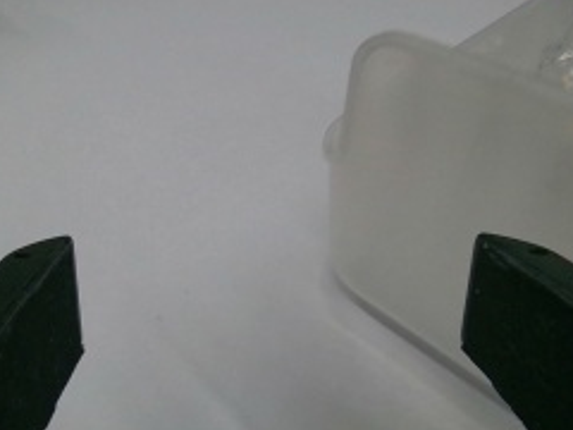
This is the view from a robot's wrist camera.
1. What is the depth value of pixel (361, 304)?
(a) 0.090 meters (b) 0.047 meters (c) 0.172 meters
c
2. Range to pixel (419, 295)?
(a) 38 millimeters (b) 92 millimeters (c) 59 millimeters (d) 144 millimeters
d
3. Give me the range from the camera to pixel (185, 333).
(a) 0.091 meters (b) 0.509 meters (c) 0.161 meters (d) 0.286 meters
c
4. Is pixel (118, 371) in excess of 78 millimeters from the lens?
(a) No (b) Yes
b
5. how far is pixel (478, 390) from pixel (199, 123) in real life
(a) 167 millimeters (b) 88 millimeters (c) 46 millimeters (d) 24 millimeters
a
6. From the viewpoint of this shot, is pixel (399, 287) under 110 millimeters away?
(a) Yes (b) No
b
